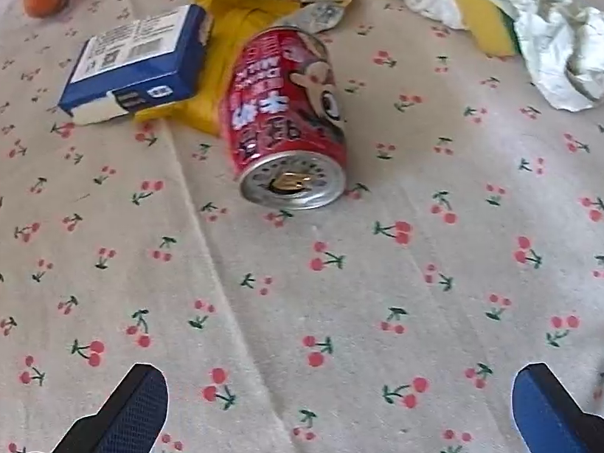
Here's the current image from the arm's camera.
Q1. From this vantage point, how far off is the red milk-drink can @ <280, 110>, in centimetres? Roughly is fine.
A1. 18 cm

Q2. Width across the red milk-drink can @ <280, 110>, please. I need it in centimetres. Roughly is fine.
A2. 5 cm

